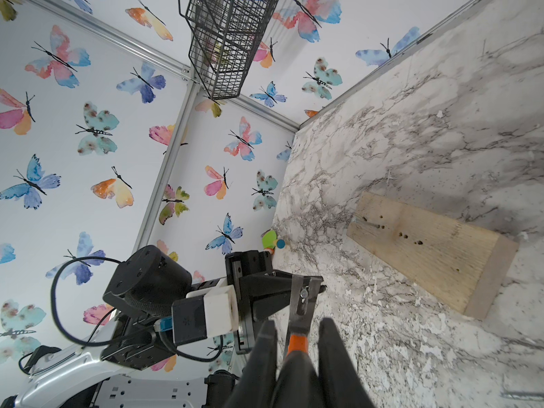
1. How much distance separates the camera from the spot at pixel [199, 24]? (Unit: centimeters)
The spot at pixel [199, 24] is at a depth of 51.9 centimeters.
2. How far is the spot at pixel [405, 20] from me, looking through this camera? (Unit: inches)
The z-distance from the camera to the spot at pixel [405, 20] is 16.0 inches.
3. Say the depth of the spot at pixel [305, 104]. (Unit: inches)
Seen from the camera, the spot at pixel [305, 104] lies at a depth of 30.4 inches.
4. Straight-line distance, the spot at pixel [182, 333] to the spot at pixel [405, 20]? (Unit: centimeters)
The direct distance between the spot at pixel [182, 333] and the spot at pixel [405, 20] works out to 56.8 centimeters.
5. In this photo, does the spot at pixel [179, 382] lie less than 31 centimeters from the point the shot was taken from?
No
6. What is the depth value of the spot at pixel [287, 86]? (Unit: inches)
Looking through the camera, the spot at pixel [287, 86] is about 28.1 inches away.
